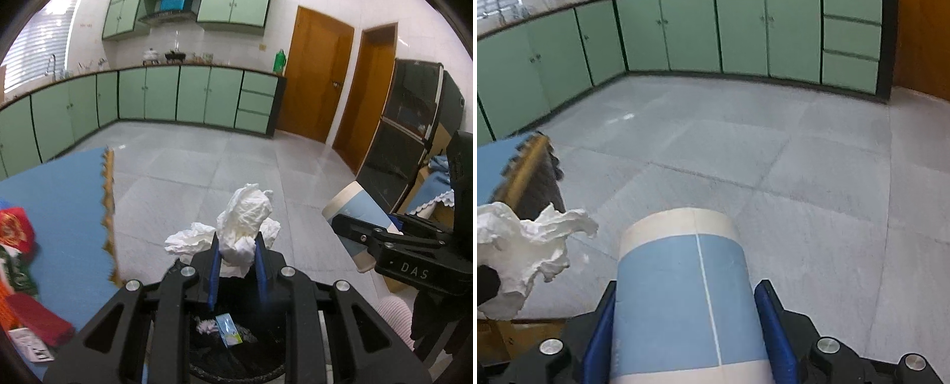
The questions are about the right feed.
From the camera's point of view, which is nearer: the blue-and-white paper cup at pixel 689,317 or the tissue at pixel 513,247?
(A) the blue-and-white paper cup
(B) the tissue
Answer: A
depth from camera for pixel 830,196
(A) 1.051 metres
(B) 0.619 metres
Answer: A
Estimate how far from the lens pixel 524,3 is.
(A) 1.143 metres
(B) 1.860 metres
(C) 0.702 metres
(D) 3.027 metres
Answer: B
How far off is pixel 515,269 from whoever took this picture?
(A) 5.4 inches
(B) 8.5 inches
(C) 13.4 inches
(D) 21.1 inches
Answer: A
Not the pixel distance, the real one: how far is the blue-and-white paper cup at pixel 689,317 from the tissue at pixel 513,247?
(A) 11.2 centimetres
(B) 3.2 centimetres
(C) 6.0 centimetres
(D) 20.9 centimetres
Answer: A
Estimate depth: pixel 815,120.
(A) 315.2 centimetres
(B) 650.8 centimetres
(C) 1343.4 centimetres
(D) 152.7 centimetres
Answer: D
